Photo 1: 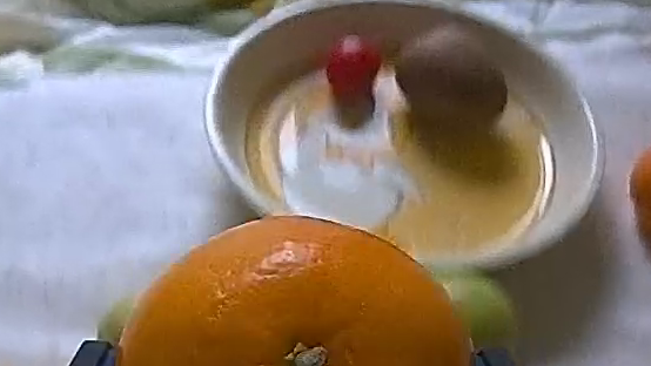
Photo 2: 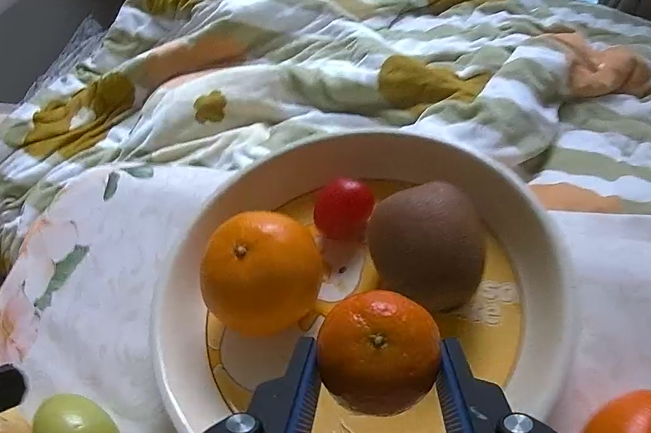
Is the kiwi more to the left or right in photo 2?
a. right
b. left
a.
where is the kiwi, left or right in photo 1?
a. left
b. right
b.
